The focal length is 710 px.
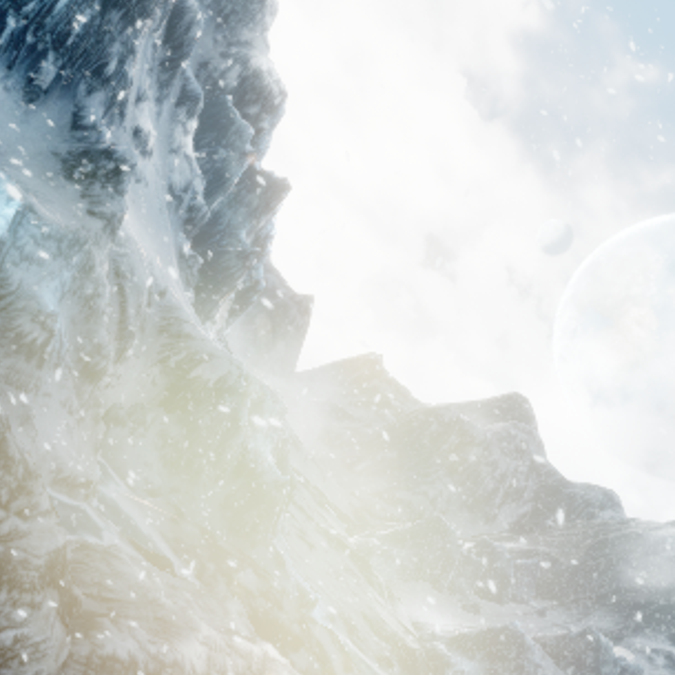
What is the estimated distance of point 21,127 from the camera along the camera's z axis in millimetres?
24749

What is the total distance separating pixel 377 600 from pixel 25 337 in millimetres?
34129

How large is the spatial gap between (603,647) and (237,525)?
41.0 meters

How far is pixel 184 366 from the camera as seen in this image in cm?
2638

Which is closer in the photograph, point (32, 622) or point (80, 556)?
point (32, 622)

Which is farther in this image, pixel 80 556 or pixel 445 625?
pixel 445 625

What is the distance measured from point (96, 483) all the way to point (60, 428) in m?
1.75

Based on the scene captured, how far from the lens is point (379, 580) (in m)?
50.5

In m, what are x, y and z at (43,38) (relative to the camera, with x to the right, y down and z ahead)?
(-9.96, -9.98, 25.59)

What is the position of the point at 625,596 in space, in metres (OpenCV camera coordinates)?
(28.82, 26.09, 67.57)

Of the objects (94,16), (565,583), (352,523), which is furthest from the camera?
(352,523)

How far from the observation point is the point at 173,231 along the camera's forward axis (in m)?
36.3

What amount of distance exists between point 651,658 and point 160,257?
54013mm

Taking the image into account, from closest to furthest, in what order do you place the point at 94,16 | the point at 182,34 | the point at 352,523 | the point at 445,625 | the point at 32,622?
the point at 32,622 < the point at 94,16 < the point at 182,34 < the point at 445,625 < the point at 352,523

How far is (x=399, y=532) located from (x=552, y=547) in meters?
20.5

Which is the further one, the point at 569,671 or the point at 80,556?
the point at 569,671

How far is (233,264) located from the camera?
4120cm

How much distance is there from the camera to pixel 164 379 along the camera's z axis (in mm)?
25915

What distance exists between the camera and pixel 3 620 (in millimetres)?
9422

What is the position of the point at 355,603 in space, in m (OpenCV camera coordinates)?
(1.02, 14.91, 38.13)

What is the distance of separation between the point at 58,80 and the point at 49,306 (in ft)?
37.5

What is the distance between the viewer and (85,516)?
18.2 meters

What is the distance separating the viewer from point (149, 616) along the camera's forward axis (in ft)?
44.4
